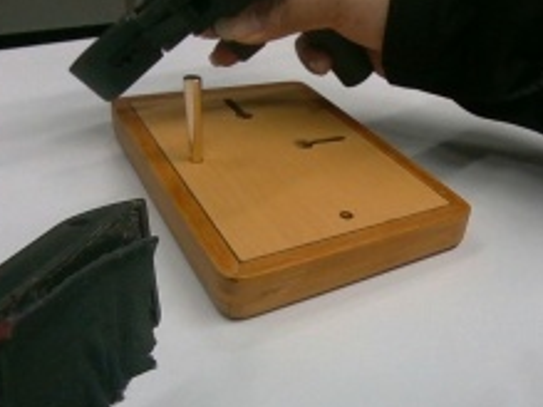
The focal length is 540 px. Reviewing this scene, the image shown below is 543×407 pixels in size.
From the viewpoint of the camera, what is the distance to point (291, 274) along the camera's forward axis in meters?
0.198

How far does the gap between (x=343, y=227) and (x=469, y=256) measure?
6.5 cm

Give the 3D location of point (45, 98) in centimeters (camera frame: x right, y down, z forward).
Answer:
(-13.8, -6.6, 36.5)

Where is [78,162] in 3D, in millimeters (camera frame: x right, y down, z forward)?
(-96, -21, 295)

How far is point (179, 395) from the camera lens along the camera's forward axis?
171mm

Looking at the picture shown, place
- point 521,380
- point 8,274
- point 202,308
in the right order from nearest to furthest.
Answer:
point 8,274 → point 521,380 → point 202,308

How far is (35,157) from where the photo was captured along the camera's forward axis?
297 mm

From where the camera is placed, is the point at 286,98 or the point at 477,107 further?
the point at 286,98

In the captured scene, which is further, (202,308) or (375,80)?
(375,80)

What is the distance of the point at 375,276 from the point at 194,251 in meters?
0.073

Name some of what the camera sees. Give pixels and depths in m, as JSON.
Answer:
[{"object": "peg", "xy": [192, 120], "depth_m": 0.254}]

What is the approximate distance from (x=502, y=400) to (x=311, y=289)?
7.9 cm

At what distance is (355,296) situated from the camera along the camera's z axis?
21.0cm

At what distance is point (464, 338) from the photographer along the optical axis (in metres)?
0.191

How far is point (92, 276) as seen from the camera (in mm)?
74

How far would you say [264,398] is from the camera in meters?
0.170

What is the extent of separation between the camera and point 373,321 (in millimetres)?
199

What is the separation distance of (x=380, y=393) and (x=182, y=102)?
201mm
